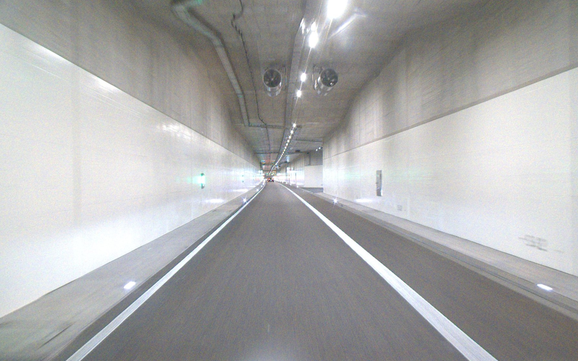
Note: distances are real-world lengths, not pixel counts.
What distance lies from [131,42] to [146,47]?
4.13 ft

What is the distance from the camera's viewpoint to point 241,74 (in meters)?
23.1

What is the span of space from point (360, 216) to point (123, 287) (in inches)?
513

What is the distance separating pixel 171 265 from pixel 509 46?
24.6 feet

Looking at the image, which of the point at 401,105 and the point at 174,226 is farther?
the point at 401,105

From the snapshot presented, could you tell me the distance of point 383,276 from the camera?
778 cm

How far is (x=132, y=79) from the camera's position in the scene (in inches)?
408

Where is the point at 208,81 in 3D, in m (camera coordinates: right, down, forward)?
(-3.55, -4.17, 22.26)

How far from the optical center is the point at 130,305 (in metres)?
6.04

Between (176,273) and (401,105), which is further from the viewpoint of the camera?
(401,105)

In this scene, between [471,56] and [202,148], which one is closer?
[471,56]

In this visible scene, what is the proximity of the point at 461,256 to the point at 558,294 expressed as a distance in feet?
10.0

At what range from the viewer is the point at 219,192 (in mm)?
25375

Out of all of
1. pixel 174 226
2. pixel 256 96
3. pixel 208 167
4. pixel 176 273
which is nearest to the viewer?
pixel 176 273

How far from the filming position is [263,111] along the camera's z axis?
31888mm

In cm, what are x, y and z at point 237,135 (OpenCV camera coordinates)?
(-400, -333, 3955)

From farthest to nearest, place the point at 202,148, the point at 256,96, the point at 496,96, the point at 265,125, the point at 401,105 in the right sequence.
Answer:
the point at 265,125 > the point at 256,96 > the point at 202,148 > the point at 401,105 > the point at 496,96

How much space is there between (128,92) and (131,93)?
0.88 feet

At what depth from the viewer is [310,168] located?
246ft

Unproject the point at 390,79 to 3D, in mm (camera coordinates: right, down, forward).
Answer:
(4018, -3793, 19986)

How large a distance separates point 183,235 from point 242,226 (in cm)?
302

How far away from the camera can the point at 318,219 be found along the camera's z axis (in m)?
17.6

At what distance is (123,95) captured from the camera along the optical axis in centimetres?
980
